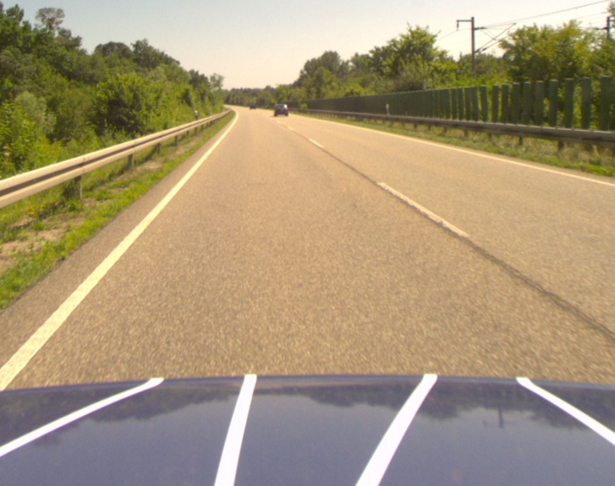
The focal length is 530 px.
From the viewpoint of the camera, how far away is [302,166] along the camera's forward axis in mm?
13938

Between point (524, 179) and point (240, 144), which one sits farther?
point (240, 144)

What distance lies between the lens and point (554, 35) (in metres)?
22.4

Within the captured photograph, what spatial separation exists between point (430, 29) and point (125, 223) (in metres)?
35.8

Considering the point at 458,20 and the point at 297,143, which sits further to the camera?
the point at 458,20

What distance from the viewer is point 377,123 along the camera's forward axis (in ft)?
104

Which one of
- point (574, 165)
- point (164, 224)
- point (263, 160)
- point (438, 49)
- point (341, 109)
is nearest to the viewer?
point (164, 224)

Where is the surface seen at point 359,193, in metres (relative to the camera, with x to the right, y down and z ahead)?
(0.89, -0.92, 9.84)

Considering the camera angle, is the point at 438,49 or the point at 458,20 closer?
the point at 438,49

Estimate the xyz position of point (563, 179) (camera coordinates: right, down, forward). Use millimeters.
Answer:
(5066, -1353, 11239)

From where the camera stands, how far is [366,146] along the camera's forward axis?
19349mm

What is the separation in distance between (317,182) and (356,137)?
13.4m

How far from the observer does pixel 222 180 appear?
11.4m

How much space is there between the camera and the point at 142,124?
94.5ft

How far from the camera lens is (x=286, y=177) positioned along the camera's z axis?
472 inches

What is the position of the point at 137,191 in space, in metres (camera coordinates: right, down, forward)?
(-3.24, -0.96, 9.84)

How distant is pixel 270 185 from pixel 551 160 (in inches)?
279

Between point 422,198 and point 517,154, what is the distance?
20.2ft

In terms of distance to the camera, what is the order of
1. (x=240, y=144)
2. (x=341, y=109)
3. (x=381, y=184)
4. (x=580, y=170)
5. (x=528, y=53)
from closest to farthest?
1. (x=381, y=184)
2. (x=580, y=170)
3. (x=240, y=144)
4. (x=528, y=53)
5. (x=341, y=109)

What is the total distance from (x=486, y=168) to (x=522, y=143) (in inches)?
140

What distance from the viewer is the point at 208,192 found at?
1004cm

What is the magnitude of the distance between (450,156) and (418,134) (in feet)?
25.0

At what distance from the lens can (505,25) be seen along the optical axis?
159ft
